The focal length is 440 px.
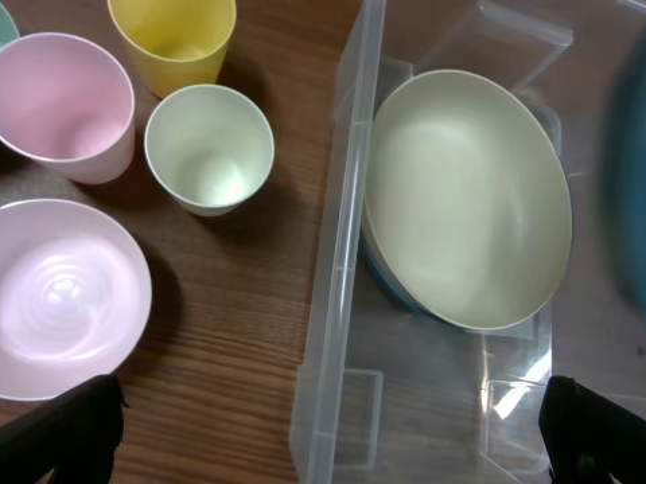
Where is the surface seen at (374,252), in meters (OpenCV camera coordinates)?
(0.040, 0.008, 0.337)

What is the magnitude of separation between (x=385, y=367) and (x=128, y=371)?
0.20 metres

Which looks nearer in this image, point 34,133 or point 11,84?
point 11,84

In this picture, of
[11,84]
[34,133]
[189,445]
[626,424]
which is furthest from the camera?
[189,445]

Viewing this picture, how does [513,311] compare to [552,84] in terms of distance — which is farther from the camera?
[552,84]

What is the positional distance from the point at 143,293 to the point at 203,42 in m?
0.20

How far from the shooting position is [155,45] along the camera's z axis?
34.3cm

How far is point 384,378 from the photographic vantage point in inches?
14.07

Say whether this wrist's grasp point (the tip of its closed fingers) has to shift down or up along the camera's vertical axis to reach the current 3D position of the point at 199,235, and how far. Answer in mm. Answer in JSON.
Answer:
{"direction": "up", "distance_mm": 39}

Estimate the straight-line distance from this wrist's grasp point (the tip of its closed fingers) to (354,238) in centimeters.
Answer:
13.3

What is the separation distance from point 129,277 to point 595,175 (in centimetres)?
45.5

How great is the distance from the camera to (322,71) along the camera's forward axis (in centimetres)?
38.5

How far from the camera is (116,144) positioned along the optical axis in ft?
0.83

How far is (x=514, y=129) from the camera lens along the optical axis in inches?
14.97

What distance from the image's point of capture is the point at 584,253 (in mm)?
432

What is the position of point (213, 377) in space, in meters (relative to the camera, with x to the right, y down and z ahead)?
(-0.080, 0.100, 0.323)

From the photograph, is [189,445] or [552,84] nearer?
[189,445]

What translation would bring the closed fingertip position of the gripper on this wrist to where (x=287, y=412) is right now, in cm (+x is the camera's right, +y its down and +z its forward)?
(-2.9, 9.6, 23.9)

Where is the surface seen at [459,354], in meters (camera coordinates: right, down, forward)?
(0.120, 0.098, 0.379)

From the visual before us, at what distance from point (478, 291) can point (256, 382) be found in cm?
19.7

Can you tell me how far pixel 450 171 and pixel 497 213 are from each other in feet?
0.20

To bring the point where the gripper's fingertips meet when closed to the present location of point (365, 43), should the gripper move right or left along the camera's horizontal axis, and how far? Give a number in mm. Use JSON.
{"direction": "right", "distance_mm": 22}

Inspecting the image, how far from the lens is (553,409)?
0.09 metres

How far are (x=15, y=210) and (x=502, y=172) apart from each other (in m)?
0.38

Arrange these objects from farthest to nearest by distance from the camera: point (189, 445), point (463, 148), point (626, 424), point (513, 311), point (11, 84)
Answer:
point (463, 148) → point (513, 311) → point (189, 445) → point (11, 84) → point (626, 424)

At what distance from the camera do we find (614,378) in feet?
1.38

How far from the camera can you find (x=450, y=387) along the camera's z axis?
0.37m
